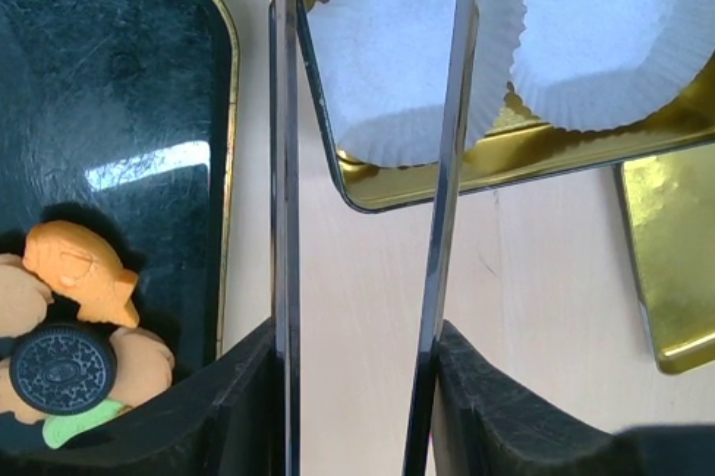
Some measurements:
Is the horizontal gap from the gold tin seen at (567, 158) to the left edge bigger than half the image width? yes
Which would be the incorrect pick if the instruction was 'take the one on the left in this view', the cookies seen at (78, 270) or the white paper cup seen at (378, 51)? the white paper cup
If a gradient fades the image to black at its top edge, which of the cookies seen at (78, 270) or the white paper cup seen at (378, 51) would be dimmed more? the white paper cup
